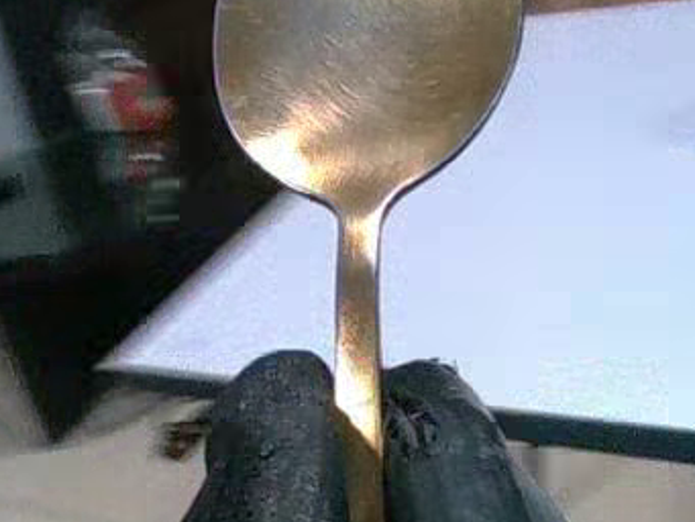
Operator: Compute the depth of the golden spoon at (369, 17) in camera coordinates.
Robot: 122 millimeters
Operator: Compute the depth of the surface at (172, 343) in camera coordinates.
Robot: 403 millimeters
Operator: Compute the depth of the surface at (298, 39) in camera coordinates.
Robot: 124 millimeters
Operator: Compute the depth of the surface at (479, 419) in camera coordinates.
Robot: 82 millimeters
